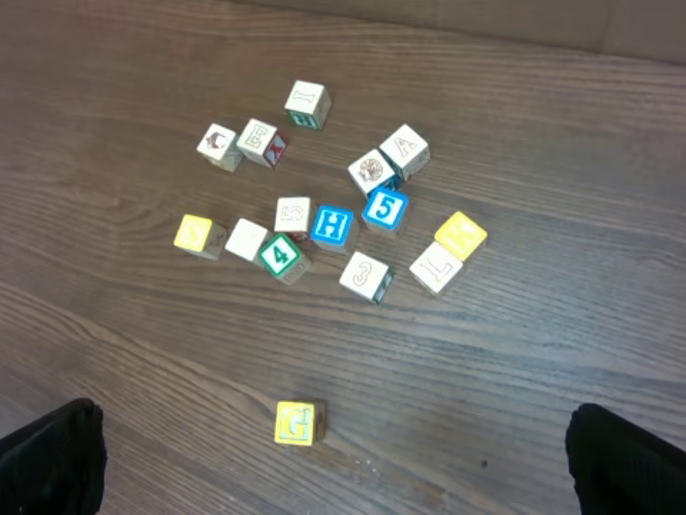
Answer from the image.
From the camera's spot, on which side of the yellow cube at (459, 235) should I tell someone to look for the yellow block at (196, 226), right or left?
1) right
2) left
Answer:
2
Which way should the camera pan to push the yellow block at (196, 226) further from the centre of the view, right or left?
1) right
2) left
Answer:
1
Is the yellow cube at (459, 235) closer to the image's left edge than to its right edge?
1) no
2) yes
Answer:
1
